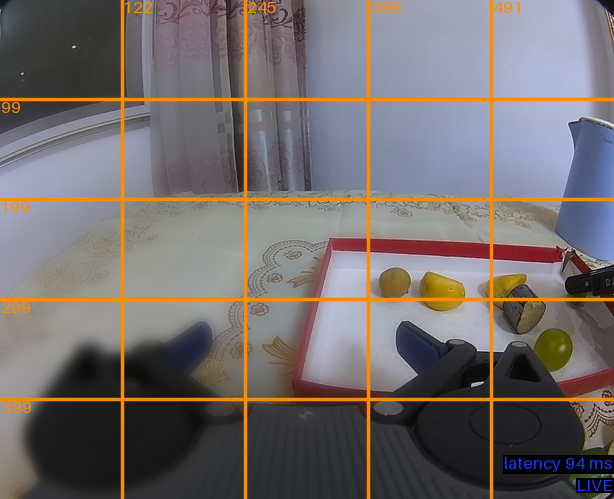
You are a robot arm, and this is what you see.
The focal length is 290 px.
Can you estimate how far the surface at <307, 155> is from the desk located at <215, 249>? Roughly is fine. Best guess: 996 millimetres.
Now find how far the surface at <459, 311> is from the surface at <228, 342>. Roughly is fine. It's about 205 millimetres.
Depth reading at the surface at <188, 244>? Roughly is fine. Approximately 383 millimetres.
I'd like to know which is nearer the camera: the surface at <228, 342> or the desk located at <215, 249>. The nearer one is the surface at <228, 342>.
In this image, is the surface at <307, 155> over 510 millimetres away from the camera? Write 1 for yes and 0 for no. 1
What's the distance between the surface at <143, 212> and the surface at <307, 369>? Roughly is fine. Looks like 495 millimetres.
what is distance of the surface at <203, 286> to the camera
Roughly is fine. It's about 294 millimetres away.
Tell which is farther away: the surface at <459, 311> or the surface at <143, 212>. The surface at <143, 212> is the farther one.
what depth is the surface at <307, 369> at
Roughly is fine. It's about 181 millimetres away.
